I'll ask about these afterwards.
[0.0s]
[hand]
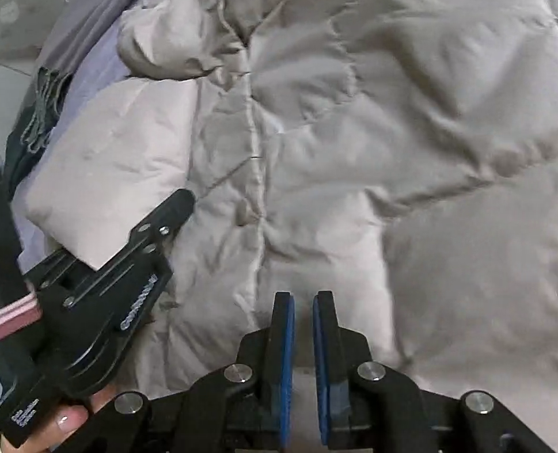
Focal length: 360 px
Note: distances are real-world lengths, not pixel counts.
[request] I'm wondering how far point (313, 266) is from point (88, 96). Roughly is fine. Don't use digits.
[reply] four hundred ninety-seven millimetres
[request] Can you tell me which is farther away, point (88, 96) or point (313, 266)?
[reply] point (88, 96)
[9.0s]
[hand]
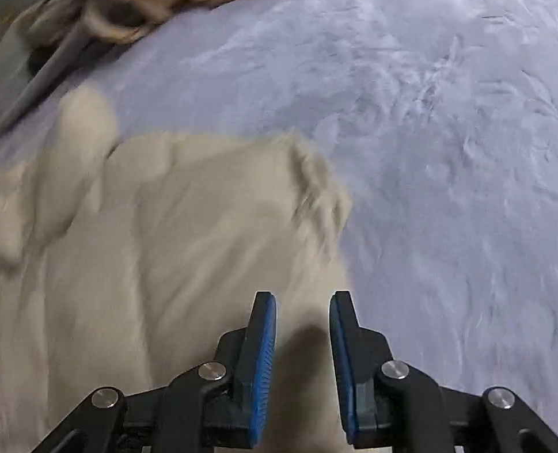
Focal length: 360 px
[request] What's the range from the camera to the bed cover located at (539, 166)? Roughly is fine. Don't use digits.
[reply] one hundred fifty-nine millimetres
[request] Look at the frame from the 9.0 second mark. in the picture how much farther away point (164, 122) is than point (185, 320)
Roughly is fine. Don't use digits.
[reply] one hundred forty-seven millimetres
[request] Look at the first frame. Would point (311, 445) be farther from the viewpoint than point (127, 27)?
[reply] nope
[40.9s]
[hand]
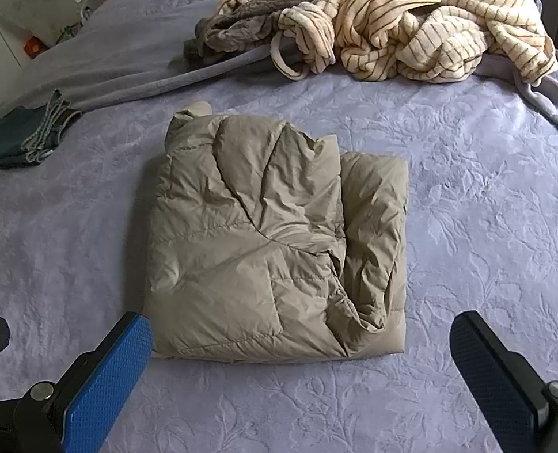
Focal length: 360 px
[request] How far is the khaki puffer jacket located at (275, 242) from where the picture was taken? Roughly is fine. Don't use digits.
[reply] three hundred forty-nine millimetres
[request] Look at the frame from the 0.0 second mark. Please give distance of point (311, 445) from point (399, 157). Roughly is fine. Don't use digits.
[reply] one hundred fifteen millimetres
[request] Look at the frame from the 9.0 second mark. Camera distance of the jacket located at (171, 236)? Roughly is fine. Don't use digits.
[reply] one hundred eighty-six millimetres
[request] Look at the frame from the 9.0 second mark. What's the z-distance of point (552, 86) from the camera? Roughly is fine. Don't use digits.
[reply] one hundred seventy-seven millimetres
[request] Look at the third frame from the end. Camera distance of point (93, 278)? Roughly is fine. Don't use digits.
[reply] one hundred thirty-seven millimetres
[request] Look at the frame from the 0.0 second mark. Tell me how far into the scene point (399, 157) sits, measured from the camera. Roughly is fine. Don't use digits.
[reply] one hundred twenty-six millimetres
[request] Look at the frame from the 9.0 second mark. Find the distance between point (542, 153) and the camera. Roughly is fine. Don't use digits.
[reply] one hundred sixty-three millimetres
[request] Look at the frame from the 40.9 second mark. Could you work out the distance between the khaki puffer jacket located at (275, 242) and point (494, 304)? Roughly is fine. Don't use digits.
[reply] two hundred sixty-five millimetres
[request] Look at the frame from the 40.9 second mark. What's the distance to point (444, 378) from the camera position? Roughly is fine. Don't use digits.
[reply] three hundred twenty-four millimetres
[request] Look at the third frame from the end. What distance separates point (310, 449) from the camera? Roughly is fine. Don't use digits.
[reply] one hundred fourteen millimetres
